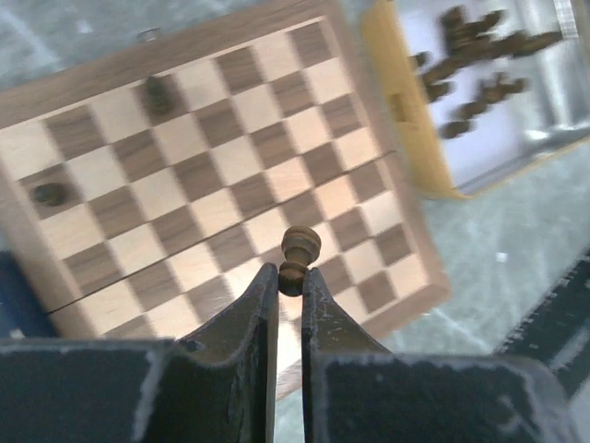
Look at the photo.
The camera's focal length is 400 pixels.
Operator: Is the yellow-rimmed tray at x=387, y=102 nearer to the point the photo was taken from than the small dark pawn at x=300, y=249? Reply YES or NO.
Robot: NO
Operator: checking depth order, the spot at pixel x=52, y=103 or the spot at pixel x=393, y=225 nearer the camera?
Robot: That would be the spot at pixel x=52, y=103.
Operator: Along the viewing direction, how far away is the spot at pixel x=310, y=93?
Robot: Its depth is about 0.314 meters.
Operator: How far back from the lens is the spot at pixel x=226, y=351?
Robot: I'd say 0.072 meters.
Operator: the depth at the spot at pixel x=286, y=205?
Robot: 0.313 meters or so.
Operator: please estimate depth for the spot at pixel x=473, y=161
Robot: The spot at pixel x=473, y=161 sits about 0.381 meters away.
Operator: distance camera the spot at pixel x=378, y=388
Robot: It's 0.032 meters away.
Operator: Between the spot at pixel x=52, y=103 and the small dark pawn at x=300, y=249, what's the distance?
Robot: Just about 0.220 meters.
